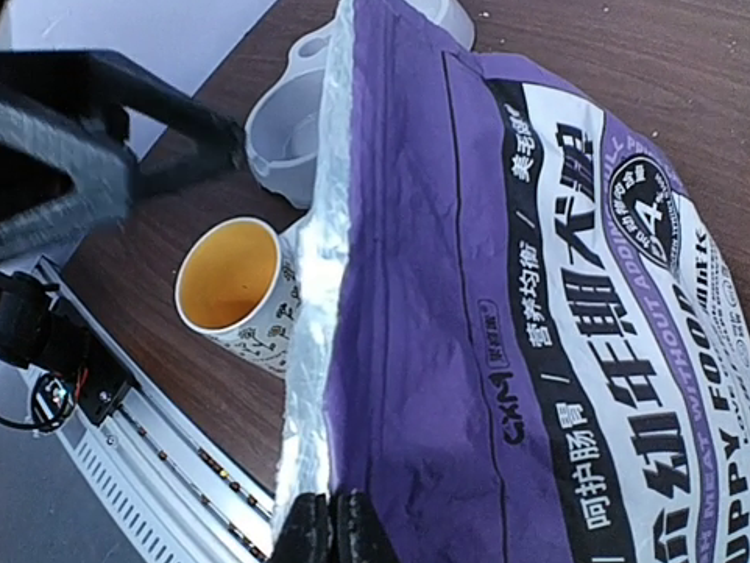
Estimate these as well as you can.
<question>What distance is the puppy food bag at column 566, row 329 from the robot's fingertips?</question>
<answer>Something like 93 millimeters.</answer>
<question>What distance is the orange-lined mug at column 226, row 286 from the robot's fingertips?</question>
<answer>Something like 321 millimeters.</answer>
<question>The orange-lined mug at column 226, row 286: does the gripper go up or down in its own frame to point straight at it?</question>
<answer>Go down.</answer>
